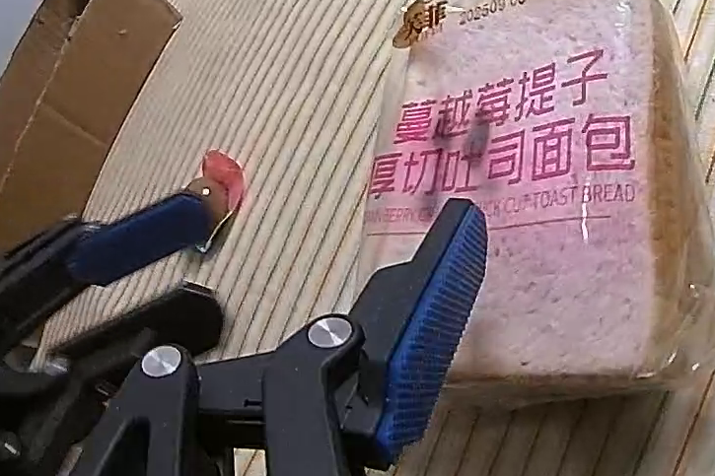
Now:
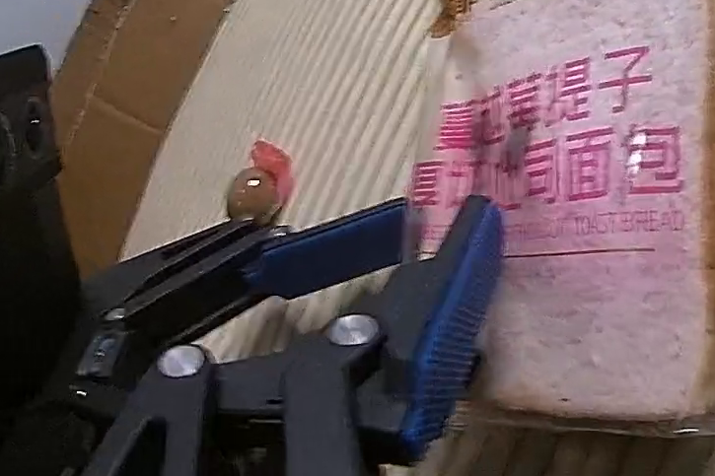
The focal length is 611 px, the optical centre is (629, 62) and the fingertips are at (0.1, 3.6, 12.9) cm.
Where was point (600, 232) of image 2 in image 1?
[558, 208]
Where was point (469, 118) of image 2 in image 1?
[428, 115]
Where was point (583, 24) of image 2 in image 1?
[537, 38]
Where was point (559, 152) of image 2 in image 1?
[526, 141]
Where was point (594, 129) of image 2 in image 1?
[557, 120]
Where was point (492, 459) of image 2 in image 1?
[448, 444]
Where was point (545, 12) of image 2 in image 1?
[502, 27]
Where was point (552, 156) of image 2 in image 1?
[518, 144]
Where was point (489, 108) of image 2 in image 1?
[452, 108]
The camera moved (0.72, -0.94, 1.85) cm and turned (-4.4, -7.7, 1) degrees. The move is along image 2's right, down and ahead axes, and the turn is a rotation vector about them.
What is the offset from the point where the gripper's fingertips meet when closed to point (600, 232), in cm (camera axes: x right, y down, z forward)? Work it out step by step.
In image 1: (558, 208)
Lens distortion: small
Without the rotation = (558, 208) rotated by (4.4, 7.7, -1) degrees = (643, 159)
Disparity in y = 159 - 232 = -73 px
Pixels from centre = 159 - 62 = 97 px
Depth = (focal length * move down - pixels from centre * move ahead) / disparity = (611 * (-0.94) - 97 * 1.85) / (-73) = (-574.34 - 179.45) / (-73) = -753.79 / (-73) = 10.3 cm
Right of the camera = (x - centre x) * depth / focal length = (600 - 629) * 10.3 / 611 = -0.5 cm
Down from the camera = (y - centre y) * depth / focal length = (232 - 62) * 10.3 / 611 = 2.9 cm
From the fingertips = (right, down, depth) - fingertips = (-0.5, 2.9, 10.3) - (0.1, 3.6, 12.9) = (-0.6, -0.7, -2.6) cm
Would closing now pinch that exact spot? maybe
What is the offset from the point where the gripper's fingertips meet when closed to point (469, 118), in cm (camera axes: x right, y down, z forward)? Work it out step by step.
In image 1: (428, 115)
Lens distortion: too large to triangulate
Depth by eye ≈ 13.1 cm
Right of the camera = (x - centre x) * depth / focal length = (469 - 629) * 13.1 / 611 = -3.4 cm
Down from the camera = (y - centre y) * depth / focal length = (118 - 62) * 13.1 / 611 = 1.2 cm
From the fingertips = (right, down, depth) - fingertips = (-3.4, 1.2, 13.1) - (0.1, 3.6, 12.9) = (-3.5, -2.4, 0.2) cm
Would closing now pinch that exact spot? no
